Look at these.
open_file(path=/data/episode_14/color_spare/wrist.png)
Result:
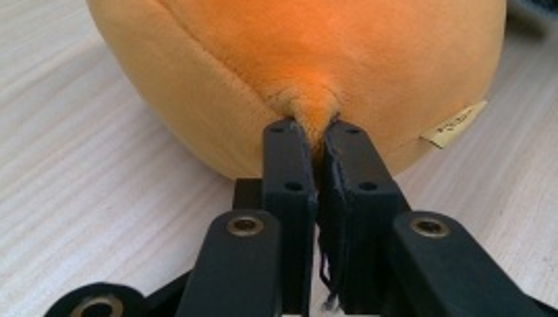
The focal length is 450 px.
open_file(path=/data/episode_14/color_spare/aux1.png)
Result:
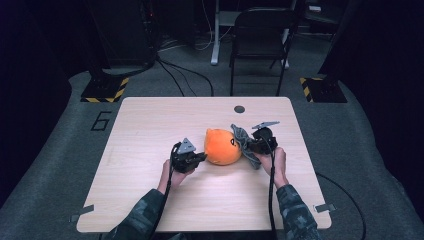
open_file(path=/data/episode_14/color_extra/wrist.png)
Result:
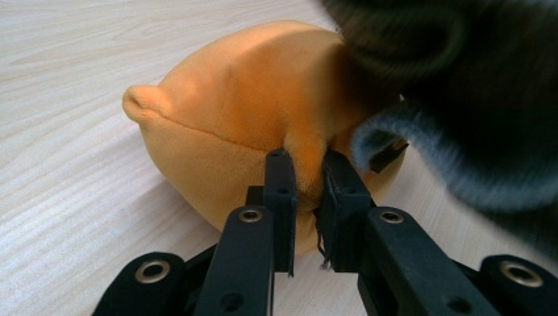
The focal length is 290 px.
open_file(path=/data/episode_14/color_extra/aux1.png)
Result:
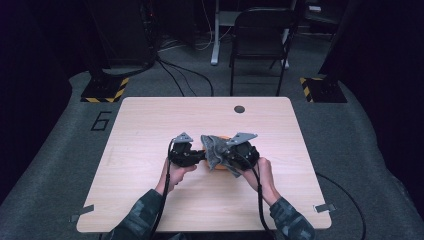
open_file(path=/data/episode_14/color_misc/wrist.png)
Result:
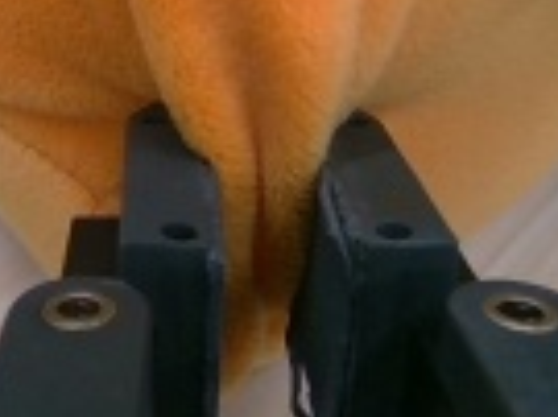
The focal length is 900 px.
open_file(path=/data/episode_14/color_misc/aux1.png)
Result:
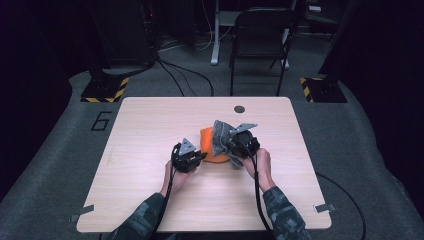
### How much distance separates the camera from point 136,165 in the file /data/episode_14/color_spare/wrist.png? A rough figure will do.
17 cm.

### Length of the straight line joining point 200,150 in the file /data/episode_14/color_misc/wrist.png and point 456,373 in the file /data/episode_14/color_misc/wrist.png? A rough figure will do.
3 cm.

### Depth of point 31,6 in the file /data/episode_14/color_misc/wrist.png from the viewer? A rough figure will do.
9 cm.

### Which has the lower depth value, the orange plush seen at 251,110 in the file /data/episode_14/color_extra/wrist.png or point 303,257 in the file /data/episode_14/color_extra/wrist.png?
The orange plush seen at 251,110 in the file /data/episode_14/color_extra/wrist.png.

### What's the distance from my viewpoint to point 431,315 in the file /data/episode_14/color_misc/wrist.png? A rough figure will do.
8 cm.

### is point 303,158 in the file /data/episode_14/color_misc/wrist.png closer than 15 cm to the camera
Yes.

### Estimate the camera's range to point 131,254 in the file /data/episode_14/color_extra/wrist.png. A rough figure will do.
15 cm.

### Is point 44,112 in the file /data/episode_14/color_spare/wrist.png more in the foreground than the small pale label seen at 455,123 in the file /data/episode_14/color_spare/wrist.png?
No.

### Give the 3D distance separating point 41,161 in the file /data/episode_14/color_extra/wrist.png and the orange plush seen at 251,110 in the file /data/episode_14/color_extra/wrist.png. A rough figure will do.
13 cm.

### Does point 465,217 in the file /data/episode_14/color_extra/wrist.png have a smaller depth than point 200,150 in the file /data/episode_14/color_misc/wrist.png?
No.

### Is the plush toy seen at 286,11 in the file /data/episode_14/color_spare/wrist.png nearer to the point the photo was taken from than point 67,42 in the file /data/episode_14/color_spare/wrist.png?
Yes.

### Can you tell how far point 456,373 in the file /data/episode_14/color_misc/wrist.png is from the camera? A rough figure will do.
7 cm.

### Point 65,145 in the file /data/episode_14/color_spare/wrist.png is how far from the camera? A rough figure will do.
18 cm.

